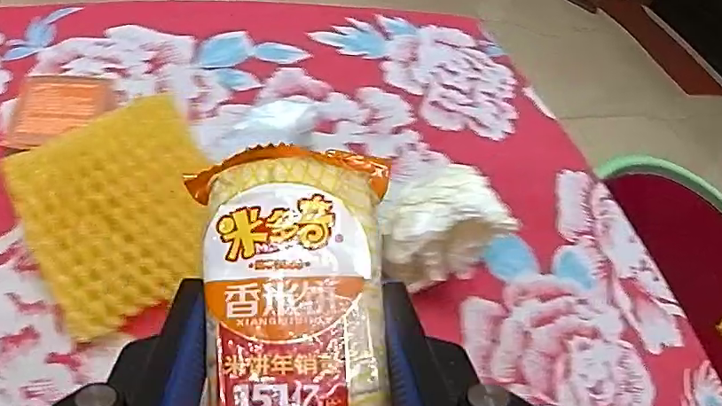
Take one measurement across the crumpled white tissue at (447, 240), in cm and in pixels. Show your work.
Real span ≈ 4.6 cm
Opposite edges: (405, 182), (470, 272)
Span in the image = √((470 − 405)² + (272 − 182)²) = 111 px
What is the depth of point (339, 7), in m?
0.423
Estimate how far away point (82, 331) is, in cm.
18.6
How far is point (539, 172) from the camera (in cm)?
32.5
